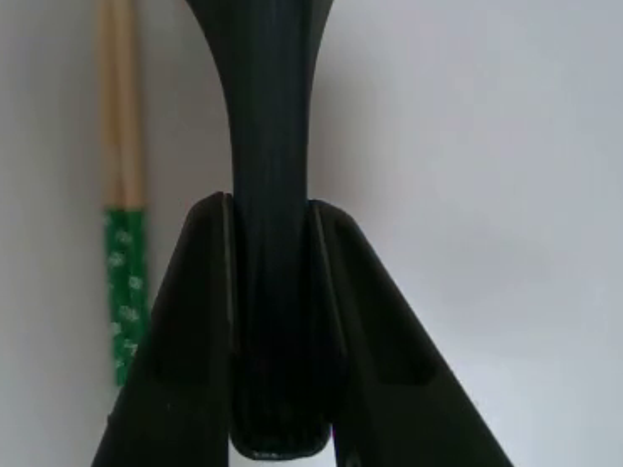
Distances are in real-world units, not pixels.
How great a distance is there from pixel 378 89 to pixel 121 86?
93 mm

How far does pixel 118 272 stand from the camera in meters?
0.19

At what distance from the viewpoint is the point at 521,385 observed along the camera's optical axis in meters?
0.23

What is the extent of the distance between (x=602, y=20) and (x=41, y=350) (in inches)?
9.37

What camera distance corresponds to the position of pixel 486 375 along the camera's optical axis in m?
0.22

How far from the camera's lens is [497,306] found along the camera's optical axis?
0.728ft

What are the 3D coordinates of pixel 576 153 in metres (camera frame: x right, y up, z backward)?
(0.097, 0.030, -0.221)

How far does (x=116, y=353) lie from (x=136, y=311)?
0.02 meters

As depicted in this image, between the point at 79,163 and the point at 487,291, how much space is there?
16.1 centimetres

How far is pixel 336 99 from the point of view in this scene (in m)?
0.20

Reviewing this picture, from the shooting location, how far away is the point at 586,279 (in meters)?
0.23

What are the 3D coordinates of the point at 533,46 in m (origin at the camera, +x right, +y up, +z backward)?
(0.079, 0.068, -0.213)

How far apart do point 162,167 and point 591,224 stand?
0.534ft

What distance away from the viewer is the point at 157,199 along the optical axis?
0.20 meters

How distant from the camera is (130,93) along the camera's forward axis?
7.48 inches

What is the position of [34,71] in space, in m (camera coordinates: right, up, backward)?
(-0.100, 0.059, -0.186)

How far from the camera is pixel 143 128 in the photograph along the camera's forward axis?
195mm

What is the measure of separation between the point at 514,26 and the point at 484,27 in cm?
1.1
